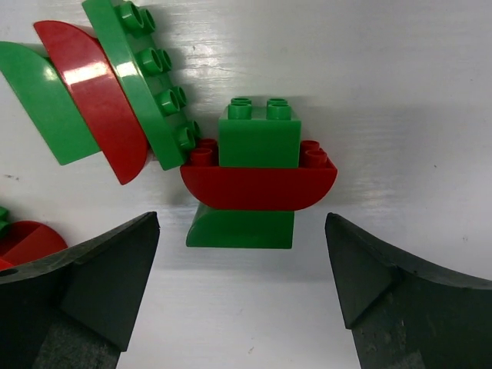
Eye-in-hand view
<question>Tearing strips off a print of this image starting at its top, which of the larger green brick at pixel (x=258, y=136) or the tiny green brick at pixel (x=216, y=228) is torn away first?</question>
<answer>The larger green brick</answer>
<question>In a y-up frame laid over the photo, is the y component of the offset vector from the tiny green brick at pixel (x=216, y=228) toward the larger green brick at pixel (x=258, y=136) negative or positive?</question>
<answer>Positive</answer>
